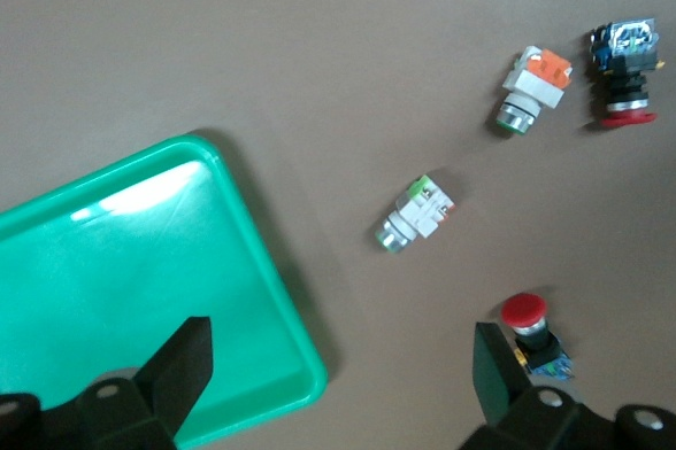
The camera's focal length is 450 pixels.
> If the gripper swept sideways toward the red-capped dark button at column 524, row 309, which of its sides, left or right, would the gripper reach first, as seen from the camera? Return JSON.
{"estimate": "left"}
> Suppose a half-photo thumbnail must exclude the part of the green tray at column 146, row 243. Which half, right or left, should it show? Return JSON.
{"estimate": "right"}
